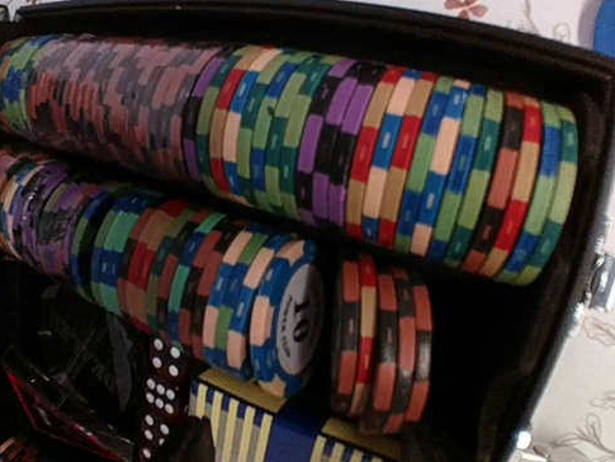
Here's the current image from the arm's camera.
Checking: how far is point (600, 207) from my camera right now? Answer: Maybe 72 mm.
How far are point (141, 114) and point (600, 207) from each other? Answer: 102 mm or so.
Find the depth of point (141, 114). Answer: 94 mm or so.
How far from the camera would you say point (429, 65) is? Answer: That's 89 mm.
